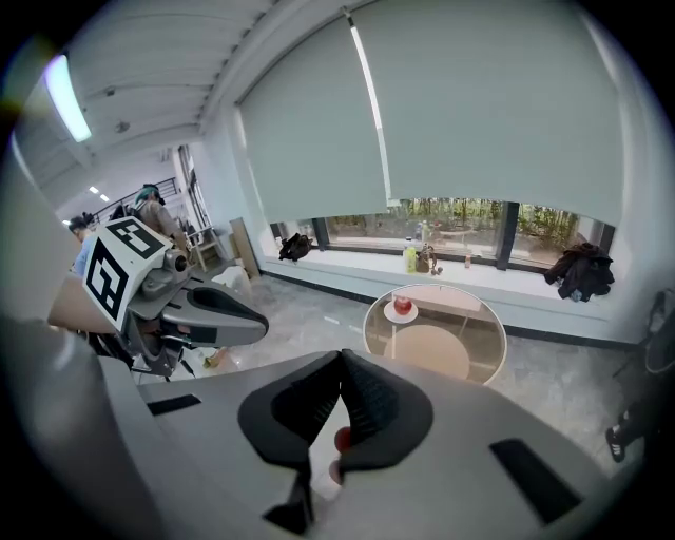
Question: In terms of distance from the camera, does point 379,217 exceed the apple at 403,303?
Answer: yes

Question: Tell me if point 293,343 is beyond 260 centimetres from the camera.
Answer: no

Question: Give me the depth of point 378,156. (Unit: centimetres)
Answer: around 104.9 centimetres

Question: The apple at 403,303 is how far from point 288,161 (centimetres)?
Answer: around 178.5 centimetres

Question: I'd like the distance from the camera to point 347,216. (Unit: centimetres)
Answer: around 171.7 centimetres

